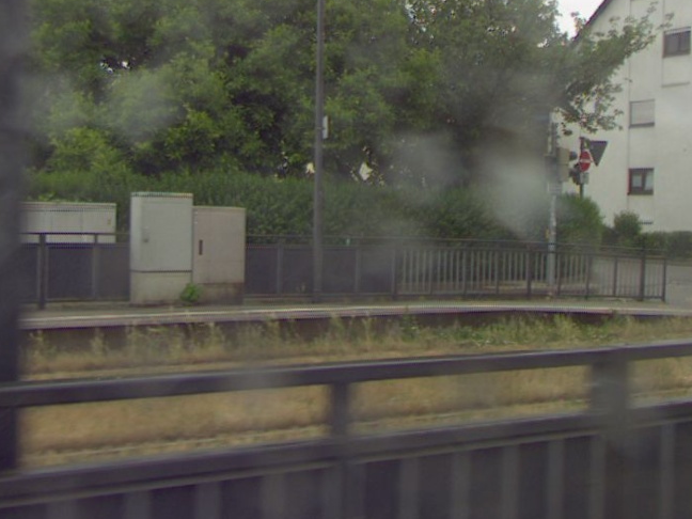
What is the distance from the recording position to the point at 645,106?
4560 centimetres

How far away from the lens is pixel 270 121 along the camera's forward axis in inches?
938

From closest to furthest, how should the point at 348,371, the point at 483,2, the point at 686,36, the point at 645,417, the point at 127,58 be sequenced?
1. the point at 645,417
2. the point at 348,371
3. the point at 127,58
4. the point at 483,2
5. the point at 686,36

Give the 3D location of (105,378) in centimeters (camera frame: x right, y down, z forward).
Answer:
(-202, 95, 864)

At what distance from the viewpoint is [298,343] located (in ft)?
36.7

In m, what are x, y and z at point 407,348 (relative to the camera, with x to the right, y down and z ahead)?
(0.61, 0.89, 11.16)

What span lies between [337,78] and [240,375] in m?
15.5

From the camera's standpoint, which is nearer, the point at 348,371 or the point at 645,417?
the point at 645,417

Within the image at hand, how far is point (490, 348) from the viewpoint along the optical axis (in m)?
11.5

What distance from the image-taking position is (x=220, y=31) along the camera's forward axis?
24042mm

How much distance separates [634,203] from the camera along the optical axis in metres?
46.1

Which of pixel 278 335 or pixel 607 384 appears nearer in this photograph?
pixel 607 384

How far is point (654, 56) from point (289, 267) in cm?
3379

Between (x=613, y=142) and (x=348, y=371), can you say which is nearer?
(x=348, y=371)

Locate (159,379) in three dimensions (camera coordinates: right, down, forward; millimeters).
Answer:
(-1591, 982, 8838)

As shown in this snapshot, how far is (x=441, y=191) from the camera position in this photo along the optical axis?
24.8 metres

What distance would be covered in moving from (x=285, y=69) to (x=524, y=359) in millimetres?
14127

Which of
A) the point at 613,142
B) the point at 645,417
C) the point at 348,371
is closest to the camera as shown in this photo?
the point at 645,417

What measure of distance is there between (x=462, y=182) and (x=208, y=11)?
721 centimetres

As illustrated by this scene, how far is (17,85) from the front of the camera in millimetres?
1586

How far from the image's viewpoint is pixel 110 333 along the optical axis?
1100 centimetres

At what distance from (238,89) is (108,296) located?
1107 cm

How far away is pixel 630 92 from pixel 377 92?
85.5 feet
